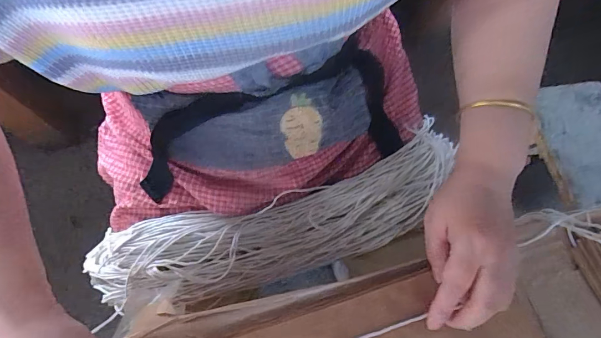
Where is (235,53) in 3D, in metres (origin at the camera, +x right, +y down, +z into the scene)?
(-0.046, -0.082, 0.254)

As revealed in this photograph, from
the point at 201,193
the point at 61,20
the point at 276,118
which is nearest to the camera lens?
the point at 61,20

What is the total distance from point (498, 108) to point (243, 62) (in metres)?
0.23

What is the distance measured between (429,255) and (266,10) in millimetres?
238

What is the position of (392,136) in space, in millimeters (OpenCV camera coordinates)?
(114, -41, 446)

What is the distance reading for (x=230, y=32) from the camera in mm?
243

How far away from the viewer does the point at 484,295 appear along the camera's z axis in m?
0.27

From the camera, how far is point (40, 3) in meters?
0.22

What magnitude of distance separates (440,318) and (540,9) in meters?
0.28

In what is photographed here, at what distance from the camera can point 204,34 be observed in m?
0.24

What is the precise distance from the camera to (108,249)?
40.0 centimetres

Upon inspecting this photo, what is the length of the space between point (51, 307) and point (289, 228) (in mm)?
248

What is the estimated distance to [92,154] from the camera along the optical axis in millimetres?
1128

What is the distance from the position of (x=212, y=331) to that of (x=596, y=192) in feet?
2.15

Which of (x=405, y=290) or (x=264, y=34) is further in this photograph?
(x=405, y=290)

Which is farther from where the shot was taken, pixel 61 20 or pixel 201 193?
pixel 201 193

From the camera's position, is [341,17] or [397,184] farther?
[397,184]

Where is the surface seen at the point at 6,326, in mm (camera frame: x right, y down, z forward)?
(-195, 104, 238)

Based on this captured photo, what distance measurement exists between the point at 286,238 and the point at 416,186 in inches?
6.71

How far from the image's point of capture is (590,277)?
0.33 metres

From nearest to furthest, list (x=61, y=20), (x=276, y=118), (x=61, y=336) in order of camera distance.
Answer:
(x=61, y=20)
(x=61, y=336)
(x=276, y=118)

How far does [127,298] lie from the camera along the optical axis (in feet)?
1.30

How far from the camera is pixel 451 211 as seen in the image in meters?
0.30
